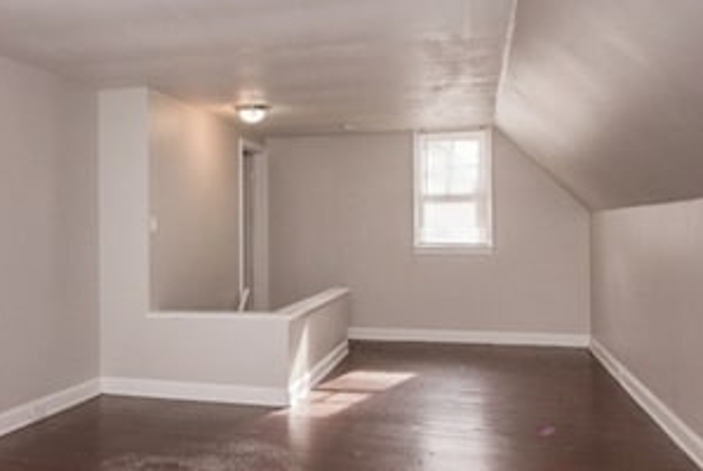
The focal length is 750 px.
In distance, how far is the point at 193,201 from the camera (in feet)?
19.6

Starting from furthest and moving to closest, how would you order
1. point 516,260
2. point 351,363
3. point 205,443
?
1. point 516,260
2. point 351,363
3. point 205,443

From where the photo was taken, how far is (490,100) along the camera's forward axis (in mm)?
6076

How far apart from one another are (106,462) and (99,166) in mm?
2338

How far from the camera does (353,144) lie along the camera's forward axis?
815cm

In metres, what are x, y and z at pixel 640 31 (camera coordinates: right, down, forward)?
(0.96, -0.69, 2.74)

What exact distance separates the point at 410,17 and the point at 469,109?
118 inches

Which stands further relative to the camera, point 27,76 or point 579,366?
point 579,366

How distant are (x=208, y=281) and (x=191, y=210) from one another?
2.19 ft

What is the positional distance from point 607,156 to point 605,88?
1.31 meters

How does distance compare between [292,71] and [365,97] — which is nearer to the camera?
[292,71]

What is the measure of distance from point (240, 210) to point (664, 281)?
3.74m

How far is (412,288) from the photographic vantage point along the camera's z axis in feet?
26.4

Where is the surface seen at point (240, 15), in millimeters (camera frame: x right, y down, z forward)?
(-518, -1009, 3415)

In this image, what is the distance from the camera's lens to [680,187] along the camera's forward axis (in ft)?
14.0

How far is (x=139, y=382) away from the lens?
515 cm

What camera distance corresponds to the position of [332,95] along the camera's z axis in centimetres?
561

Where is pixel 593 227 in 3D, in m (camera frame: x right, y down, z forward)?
(2.26, -0.07, 7.60)

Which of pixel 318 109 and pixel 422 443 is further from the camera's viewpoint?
pixel 318 109

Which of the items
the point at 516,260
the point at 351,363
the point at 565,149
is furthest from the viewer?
the point at 516,260

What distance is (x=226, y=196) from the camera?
22.1ft

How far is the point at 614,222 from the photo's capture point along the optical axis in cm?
639

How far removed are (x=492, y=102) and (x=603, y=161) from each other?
1329mm
